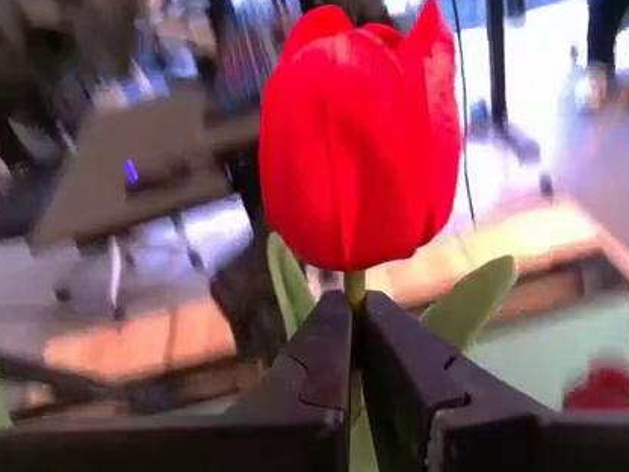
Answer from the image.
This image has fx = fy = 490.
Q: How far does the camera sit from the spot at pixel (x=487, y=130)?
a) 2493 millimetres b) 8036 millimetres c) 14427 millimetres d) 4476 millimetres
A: a) 2493 millimetres
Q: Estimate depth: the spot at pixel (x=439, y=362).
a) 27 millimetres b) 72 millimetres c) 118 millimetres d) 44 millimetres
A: b) 72 millimetres
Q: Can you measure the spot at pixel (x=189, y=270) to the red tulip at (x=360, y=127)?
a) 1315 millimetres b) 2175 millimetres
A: b) 2175 millimetres
